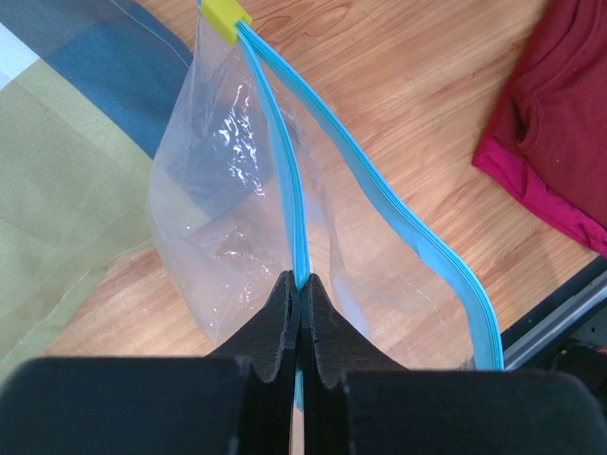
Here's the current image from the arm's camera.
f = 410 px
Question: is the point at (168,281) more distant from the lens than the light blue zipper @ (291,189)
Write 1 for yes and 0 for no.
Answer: 1

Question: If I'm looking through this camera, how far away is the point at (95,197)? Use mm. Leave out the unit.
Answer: 218

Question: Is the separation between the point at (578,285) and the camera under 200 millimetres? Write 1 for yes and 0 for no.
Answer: 0

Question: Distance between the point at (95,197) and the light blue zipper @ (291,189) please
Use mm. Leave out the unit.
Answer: 157

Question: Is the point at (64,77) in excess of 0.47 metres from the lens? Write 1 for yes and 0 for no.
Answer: 0

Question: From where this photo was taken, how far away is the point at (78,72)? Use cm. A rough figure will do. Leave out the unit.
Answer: 20

